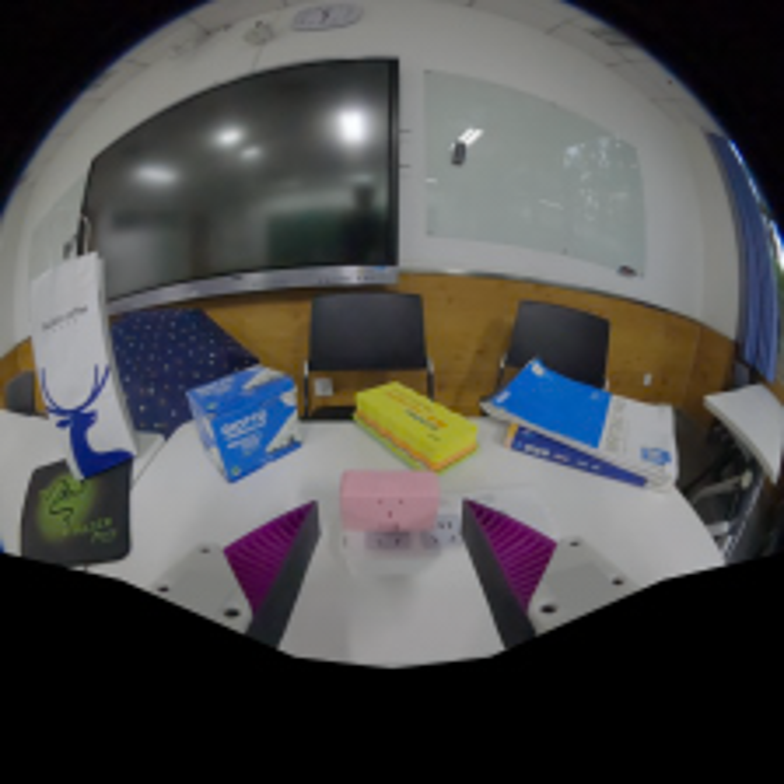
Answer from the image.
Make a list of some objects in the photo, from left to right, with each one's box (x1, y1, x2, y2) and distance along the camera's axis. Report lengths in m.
- blue and white box: [186, 364, 301, 483]; 0.294 m
- black chair: [304, 294, 434, 420]; 1.108 m
- pink box: [340, 469, 441, 532]; 0.193 m
- yellow box: [357, 382, 480, 472]; 0.337 m
- blue book: [490, 360, 612, 448]; 0.441 m
- black chair: [497, 301, 609, 388]; 1.084 m
- blue book: [504, 424, 648, 486]; 0.369 m

